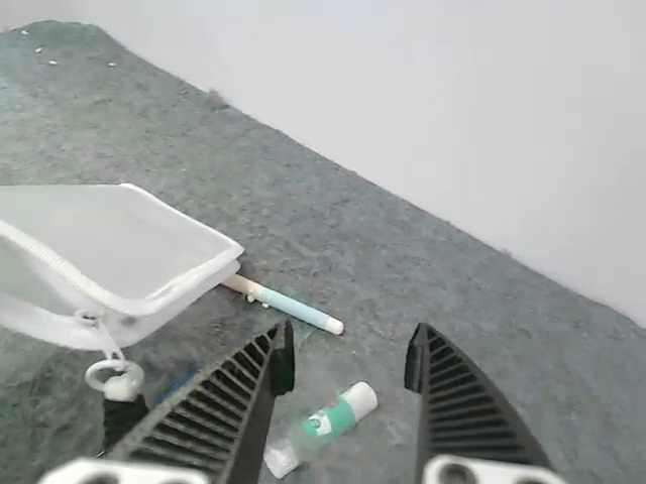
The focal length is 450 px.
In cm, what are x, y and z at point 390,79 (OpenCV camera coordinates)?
(7.0, -19.7, 54.9)

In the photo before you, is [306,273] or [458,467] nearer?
[458,467]

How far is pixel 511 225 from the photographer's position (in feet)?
1.870

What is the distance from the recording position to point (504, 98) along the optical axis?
0.500m

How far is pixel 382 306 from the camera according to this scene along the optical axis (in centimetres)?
44.9

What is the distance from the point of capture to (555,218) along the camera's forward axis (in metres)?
0.540

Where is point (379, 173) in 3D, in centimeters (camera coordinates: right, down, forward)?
(6.4, -9.4, 62.3)

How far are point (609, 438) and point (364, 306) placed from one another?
0.816ft

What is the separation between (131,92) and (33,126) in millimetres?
144

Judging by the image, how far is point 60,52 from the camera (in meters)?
0.656

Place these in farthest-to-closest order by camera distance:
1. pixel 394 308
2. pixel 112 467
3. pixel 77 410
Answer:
pixel 394 308, pixel 77 410, pixel 112 467

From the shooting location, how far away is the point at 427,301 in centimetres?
47.2

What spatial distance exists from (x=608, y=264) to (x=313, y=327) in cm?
37.3

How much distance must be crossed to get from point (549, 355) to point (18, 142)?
23.88 inches

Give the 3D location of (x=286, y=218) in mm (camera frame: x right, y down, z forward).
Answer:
(-52, -28, 516)

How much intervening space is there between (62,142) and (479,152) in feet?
1.578

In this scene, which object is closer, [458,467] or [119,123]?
[458,467]

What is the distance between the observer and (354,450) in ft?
1.071

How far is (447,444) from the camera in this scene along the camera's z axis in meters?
0.084

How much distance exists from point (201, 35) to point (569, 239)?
22.21 inches

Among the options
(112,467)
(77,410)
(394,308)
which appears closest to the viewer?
(112,467)

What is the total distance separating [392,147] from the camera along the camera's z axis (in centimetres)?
59.4
